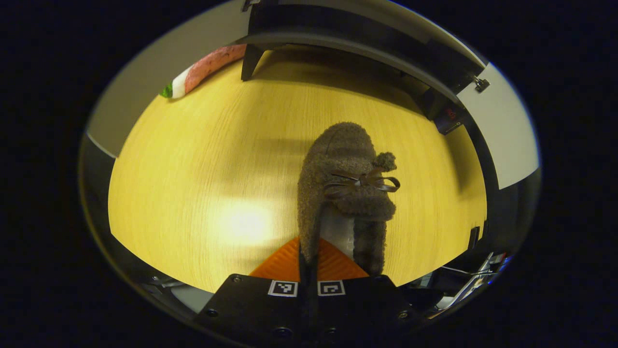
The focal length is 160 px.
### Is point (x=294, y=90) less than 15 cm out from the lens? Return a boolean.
false

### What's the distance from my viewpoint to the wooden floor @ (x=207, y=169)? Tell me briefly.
It's roughly 16.2 cm from the lens.

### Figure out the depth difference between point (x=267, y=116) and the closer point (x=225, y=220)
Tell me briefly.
Looks like 5.3 cm.

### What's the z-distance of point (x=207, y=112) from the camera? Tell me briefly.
The camera is 18.7 cm from point (x=207, y=112).

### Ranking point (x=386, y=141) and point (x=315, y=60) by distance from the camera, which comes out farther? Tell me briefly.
That would be point (x=315, y=60).

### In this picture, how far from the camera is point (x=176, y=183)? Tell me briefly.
That's 14.8 cm.

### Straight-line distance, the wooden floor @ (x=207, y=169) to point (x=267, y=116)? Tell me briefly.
Roughly 11.7 cm.

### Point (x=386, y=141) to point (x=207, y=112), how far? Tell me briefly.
Close to 29.6 cm.

